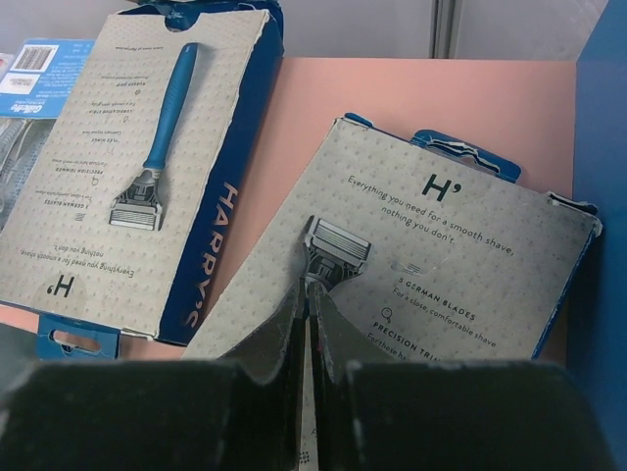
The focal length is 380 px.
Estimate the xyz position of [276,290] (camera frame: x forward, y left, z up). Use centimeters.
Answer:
(16.1, 1.5, -2.3)

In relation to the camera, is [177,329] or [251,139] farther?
[251,139]

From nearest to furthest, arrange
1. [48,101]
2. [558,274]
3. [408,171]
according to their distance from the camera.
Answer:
1. [558,274]
2. [408,171]
3. [48,101]

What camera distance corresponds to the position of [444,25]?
1.699ft

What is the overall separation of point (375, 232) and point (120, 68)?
0.189m

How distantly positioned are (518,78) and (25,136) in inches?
12.28

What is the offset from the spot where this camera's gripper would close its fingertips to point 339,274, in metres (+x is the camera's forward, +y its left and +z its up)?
(0.008, -0.013, 0.005)

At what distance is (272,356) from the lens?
7.8 cm

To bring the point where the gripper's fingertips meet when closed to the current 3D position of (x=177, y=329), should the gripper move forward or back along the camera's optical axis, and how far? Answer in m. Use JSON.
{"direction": "forward", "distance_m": 0.025}

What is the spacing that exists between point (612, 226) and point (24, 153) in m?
0.326

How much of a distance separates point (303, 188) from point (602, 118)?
0.127 m

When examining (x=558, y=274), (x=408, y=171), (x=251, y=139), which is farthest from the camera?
(x=251, y=139)

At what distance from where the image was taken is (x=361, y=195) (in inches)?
6.58

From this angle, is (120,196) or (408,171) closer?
(408,171)

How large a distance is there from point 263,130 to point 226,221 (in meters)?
0.066

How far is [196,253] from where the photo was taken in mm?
181

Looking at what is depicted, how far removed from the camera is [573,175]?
17.9 centimetres

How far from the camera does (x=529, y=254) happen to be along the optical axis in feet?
0.486

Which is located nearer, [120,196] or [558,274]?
[558,274]

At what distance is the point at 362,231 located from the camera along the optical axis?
6.36 inches

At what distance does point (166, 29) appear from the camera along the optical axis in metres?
0.237

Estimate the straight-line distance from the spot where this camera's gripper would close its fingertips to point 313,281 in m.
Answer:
0.005

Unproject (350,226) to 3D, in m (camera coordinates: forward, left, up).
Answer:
(0.163, -0.016, 0.004)

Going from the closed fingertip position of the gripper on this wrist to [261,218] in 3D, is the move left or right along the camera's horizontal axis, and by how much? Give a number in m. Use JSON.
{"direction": "left", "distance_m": 0.026}

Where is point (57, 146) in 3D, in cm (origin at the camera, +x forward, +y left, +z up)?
(21.7, 14.6, 5.1)

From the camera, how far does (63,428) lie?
0.100 feet
